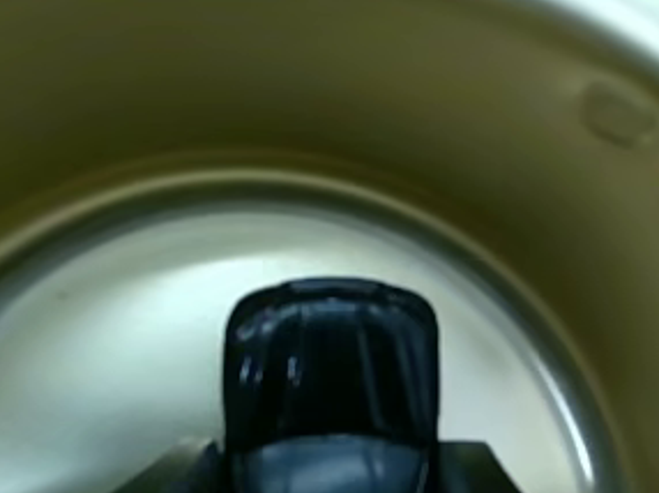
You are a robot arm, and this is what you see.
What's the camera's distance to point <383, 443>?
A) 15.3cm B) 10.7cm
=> B
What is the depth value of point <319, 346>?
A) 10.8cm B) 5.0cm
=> A
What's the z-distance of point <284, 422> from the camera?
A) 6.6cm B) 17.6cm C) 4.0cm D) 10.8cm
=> D
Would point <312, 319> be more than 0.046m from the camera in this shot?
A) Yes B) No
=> A
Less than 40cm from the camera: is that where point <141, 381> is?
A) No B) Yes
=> B
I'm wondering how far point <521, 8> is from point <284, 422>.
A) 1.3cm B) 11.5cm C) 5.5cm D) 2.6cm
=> C
